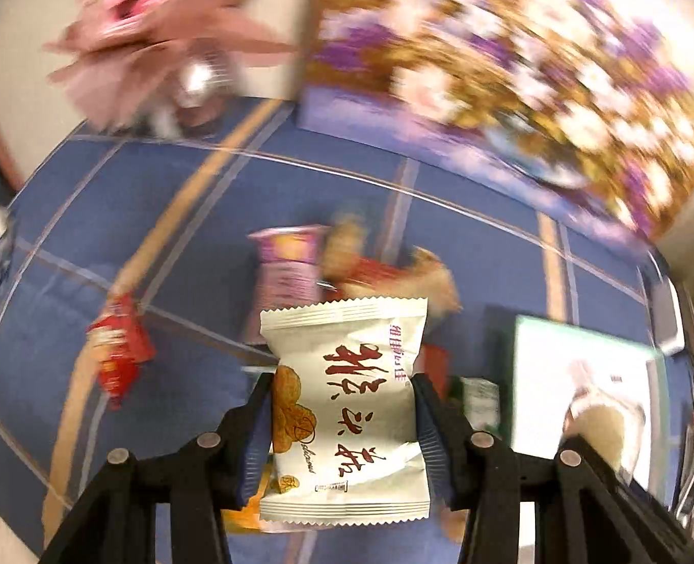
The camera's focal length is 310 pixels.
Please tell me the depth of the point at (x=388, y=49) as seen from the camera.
It's about 11.3 in away.
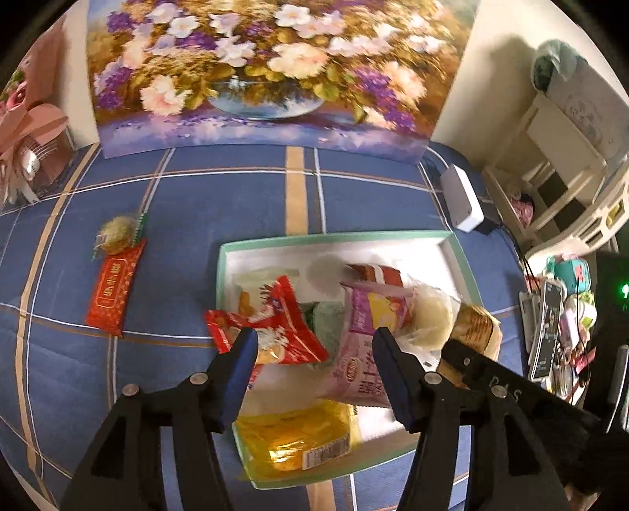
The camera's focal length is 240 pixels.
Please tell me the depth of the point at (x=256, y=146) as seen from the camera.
It's about 13.5 in away.
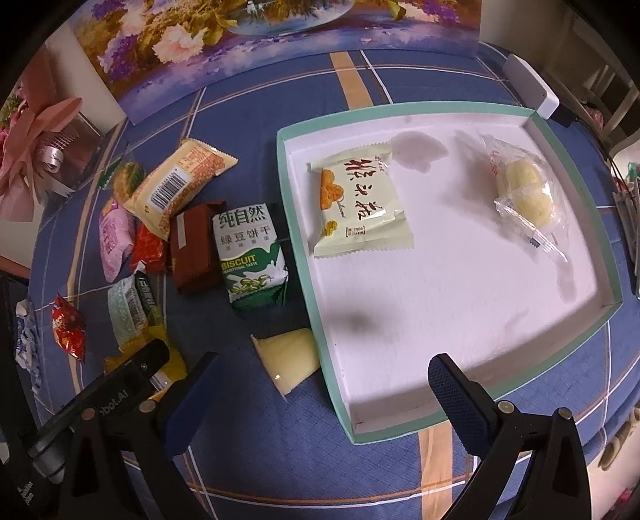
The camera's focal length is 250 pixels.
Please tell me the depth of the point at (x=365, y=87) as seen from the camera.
It's about 8.3 in away.
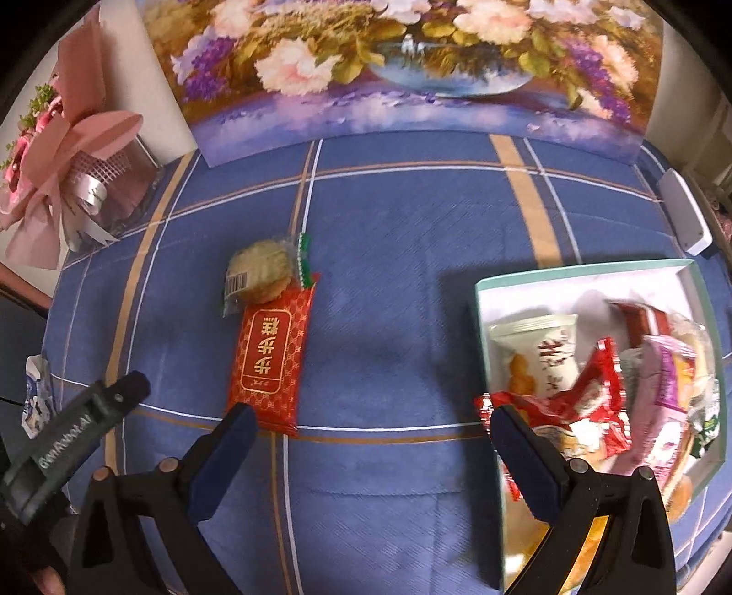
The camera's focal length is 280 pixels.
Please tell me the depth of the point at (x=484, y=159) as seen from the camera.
It's about 9.2 in away.
